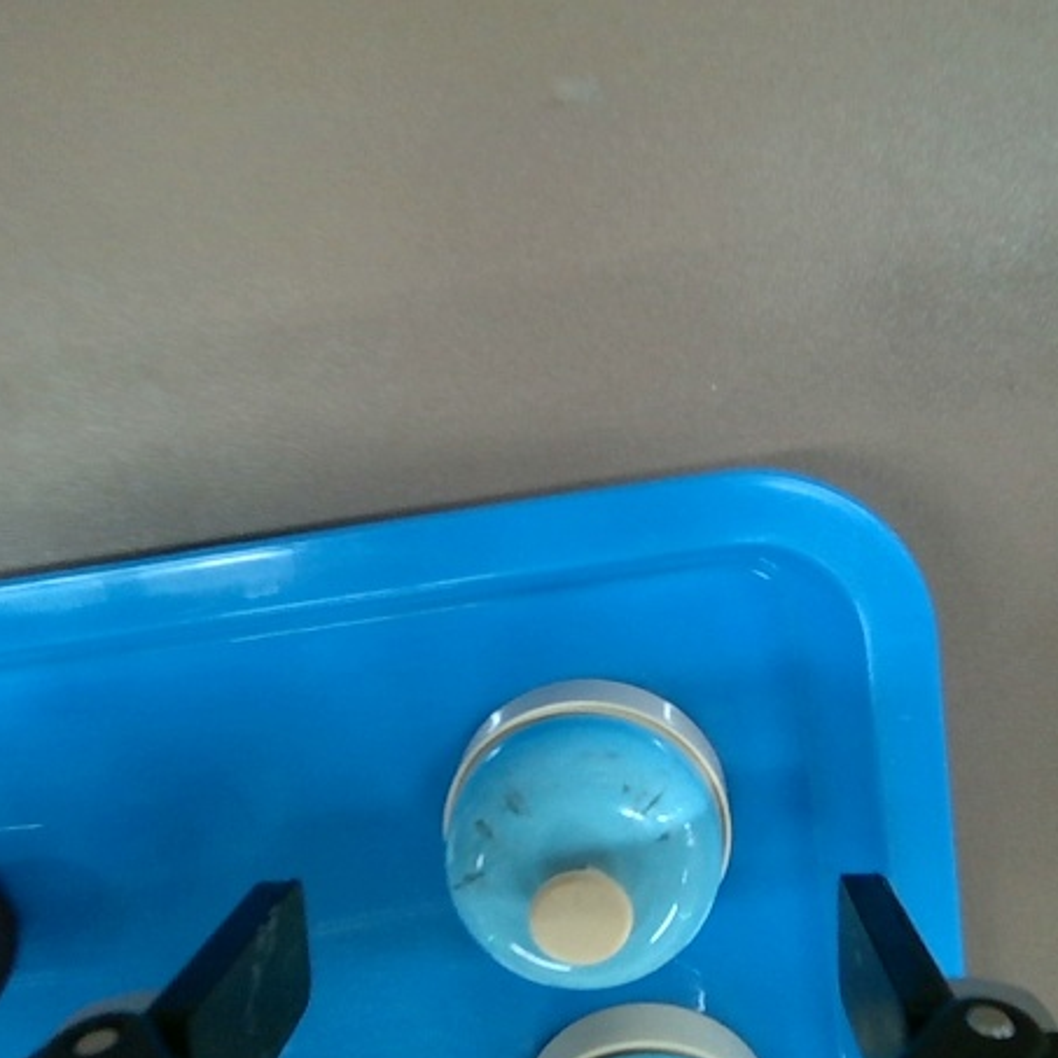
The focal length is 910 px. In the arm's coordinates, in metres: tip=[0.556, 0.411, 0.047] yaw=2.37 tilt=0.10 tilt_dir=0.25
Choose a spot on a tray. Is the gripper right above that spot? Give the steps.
Tray: pixel (124, 741)
Going straight down, the gripper lands at: (578, 856)
Offset right in the picture ≈ -0.111 m
Offset up in the picture ≈ 0.009 m
Picture right, in the arm's axes = (cos(yaw), sin(yaw)) = (cos(2.37), sin(2.37)) = (-0.717, 0.697)
Picture up, in the arm's axes = (-sin(yaw), cos(yaw)) = (-0.697, -0.717)
Move = offset right · picture right + offset up · picture up = -0.111 · (-0.717, 0.697) + 0.009 · (-0.697, -0.717) = (0.073, -0.084) m
Goal = tip + move = (0.556, 0.411) + (0.073, -0.084) = (0.629, 0.327) m
Distance to move = √(0.073² + (-0.084)²) = 0.111 m
Lined up (within 0.02 m)? 0.111 ≥ 0.02, so no
